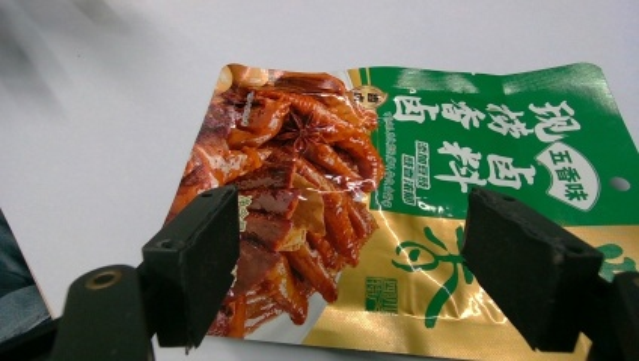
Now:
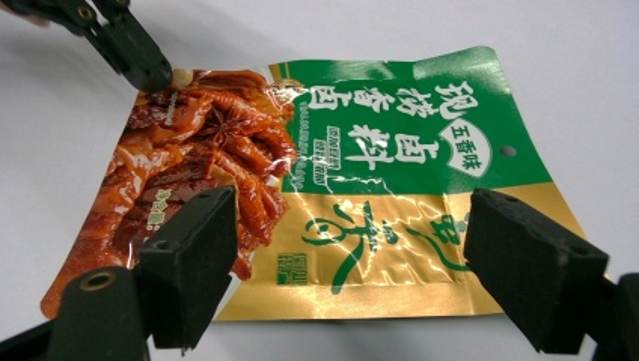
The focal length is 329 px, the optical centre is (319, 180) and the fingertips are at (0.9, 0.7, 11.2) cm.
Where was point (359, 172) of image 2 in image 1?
[451, 193]
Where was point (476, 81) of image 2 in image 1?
[578, 102]
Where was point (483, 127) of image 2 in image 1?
[587, 153]
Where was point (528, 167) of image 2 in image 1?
out of view
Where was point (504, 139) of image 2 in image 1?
[614, 169]
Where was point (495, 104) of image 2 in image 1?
[601, 129]
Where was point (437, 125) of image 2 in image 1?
[533, 148]
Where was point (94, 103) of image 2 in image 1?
[168, 101]
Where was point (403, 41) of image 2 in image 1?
[488, 52]
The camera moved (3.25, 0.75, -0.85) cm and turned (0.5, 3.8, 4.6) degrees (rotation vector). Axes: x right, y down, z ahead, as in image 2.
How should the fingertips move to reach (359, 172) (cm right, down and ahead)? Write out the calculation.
In image 1: (451, 193)
Lens distortion: small
Without the rotation = (451, 193) rotated by (-0.5, -3.8, -4.6) degrees = (427, 186)
Shift in x = 427 − 359 = 68 px
Pixels from centre = 427 − 319 = 108 px
Depth = (focal length × move right − pixels from centre × move ahead) ÷ shift = (329 × 3.25 − 108 × (-0.85)) ÷ 68 = (1069.25 − (-91.8)) ÷ 68 = 1161.05 ÷ 68 = 17.1 cm
Right of the camera = (x − centre x) × depth ÷ focal length = (359 − 319) × 17.1 ÷ 329 = 2.1 cm
Down from the camera = (y − centre y) × depth ÷ focal length = (172 − 180) × 17.1 ÷ 329 = -0.4 cm
Offset = (right, down, depth) − fingertips = (2.1, -0.4, 17.1) − (0.9, 0.7, 11.2) = (1.2, -1.1, 5.9) cm
Would the fingertips close on that exact spot? no
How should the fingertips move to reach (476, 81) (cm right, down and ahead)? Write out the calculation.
In image 1: (578, 102)
Lens distortion: small
Without the rotation = (578, 102) rotated by (-0.5, -3.8, -4.6) degrees = (537, 90)
Shift in x = 537 − 476 = 61 px
Pixels from centre = 537 − 319 = 218 px
Depth = (focal length × move right − pixels from centre × move ahead) ÷ shift = (329 × 3.25 − 218 × (-0.85)) ÷ 61 = (1069.25 − (-185.3)) ÷ 61 = 1254.55 ÷ 61 = 20.6 cm
Right of the camera = (x − centre x) × depth ÷ focal length = (476 − 319) × 20.6 ÷ 329 = 9.8 cm
Down from the camera = (y − centre y) × depth ÷ focal length = (81 − 180) × 20.6 ÷ 329 = -6.2 cm
Offset = (right, down, depth) − fingertips = (9.8, -6.2, 20.6) − (0.9, 0.7, 11.2) = (8.9, -6.9, 9.4) cm
Would the fingertips close on that exact spot? no
